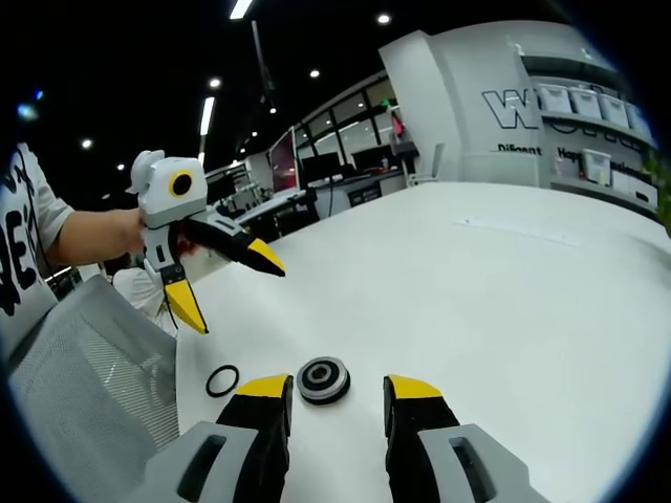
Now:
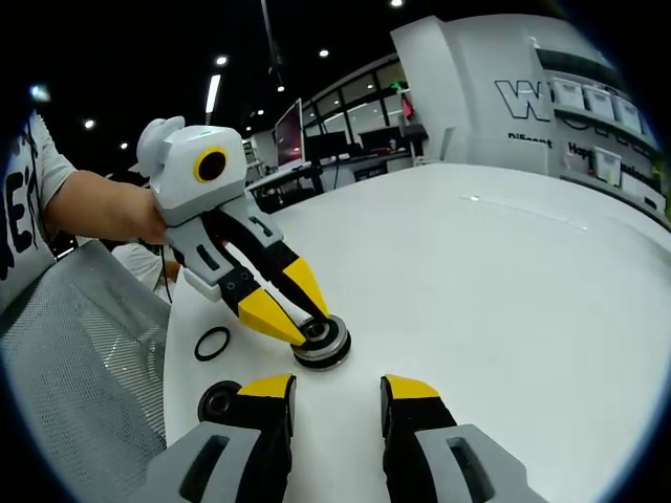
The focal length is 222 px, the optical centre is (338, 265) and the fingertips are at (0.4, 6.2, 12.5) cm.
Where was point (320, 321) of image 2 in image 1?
[322, 363]
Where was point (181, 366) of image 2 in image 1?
[194, 400]
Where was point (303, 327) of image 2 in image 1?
[307, 369]
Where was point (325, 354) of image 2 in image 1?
[327, 394]
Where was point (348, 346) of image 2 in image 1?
[348, 384]
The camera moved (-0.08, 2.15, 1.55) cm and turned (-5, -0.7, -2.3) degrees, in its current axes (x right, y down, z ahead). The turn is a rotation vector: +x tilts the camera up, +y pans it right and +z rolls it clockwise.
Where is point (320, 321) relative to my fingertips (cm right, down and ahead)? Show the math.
Match in image 1: (322, 363)
Lens distortion: too large to triangulate
Estimated depth ≈ 15.6 cm
Right of the camera = (x - centre x) * depth / focal length = (320 - 338) * 15.6 / 222 = -1.3 cm
Down from the camera = (y - centre y) * depth / focal length = (321 - 265) * 15.6 / 222 = 3.9 cm
From the fingertips = (right, down, depth) - fingertips = (-1.3, 3.9, 15.6) - (0.4, 6.2, 12.5) = (-1.7, -2.3, 3.1) cm
Is that point where the fingertips would close? no
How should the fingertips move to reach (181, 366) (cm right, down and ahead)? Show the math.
Match in image 1: (194, 400)
Lens distortion: too large to triangulate
Estimated depth ≈ 16.1 cm
Right of the camera ≈ -15.4 cm
Down from the camera ≈ 9.9 cm
From the fingertips = (right, down, depth) - fingertips = (-15.4, 9.9, 16.1) - (0.4, 6.2, 12.5) = (-15.8, 3.7, 3.6) cm
Is that point where the fingertips would close? no
